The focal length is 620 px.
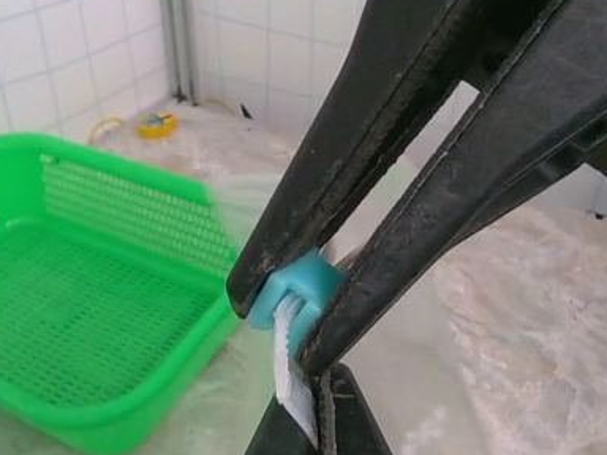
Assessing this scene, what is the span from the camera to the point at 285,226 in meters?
0.079

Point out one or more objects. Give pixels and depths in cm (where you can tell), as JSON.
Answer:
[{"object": "pale zipper strip", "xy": [293, 381], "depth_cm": 8.3}, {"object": "bright green mesh basket", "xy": [27, 308]}]

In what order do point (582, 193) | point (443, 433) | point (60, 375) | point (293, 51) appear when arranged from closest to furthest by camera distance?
point (443, 433) → point (60, 375) → point (582, 193) → point (293, 51)

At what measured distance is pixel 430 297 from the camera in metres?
0.610

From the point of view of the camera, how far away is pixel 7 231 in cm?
68.1

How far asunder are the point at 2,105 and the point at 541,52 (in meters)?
0.782

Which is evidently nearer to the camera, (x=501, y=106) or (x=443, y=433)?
(x=501, y=106)

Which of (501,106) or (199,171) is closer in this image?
(501,106)

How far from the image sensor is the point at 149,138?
861 mm

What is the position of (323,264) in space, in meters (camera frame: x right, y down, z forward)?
(0.003, 0.005, 0.084)

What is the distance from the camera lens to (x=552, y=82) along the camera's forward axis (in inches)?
2.85

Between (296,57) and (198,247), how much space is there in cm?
40.2

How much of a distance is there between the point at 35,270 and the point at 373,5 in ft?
2.057

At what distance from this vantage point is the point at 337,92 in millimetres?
78

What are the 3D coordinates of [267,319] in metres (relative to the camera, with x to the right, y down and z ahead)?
(-0.005, 0.012, 0.083)

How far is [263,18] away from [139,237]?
41.3 centimetres

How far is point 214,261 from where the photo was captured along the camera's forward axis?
605 mm

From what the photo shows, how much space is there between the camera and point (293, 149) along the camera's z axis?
84.1cm
